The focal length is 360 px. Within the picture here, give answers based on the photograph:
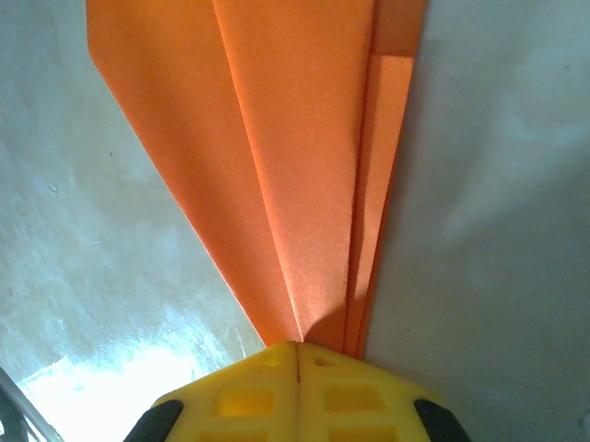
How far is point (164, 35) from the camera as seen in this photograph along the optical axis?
89 mm

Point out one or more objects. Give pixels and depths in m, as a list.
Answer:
- paper [295,138]: 0.074 m

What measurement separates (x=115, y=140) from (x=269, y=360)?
84 mm

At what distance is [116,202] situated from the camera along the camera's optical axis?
12.3cm

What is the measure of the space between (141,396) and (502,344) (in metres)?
0.143

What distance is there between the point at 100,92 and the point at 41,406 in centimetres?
22.6

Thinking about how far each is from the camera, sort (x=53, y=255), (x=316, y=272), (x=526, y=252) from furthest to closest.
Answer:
(x=53, y=255) > (x=316, y=272) > (x=526, y=252)

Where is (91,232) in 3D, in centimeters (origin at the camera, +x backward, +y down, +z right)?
(-13.8, 0.3, -7.8)

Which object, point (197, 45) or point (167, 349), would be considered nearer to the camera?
point (197, 45)

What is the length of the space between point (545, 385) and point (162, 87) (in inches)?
4.18

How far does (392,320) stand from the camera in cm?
7.7

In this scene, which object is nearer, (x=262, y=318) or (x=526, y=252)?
(x=526, y=252)

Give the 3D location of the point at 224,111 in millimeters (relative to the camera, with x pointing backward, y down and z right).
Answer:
(-84, -26, -16)

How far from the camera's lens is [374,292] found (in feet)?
0.253

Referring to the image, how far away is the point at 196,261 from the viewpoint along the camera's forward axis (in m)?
0.108

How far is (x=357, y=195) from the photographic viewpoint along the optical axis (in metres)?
0.071

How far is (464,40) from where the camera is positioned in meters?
0.057

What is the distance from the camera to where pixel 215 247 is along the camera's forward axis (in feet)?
0.321
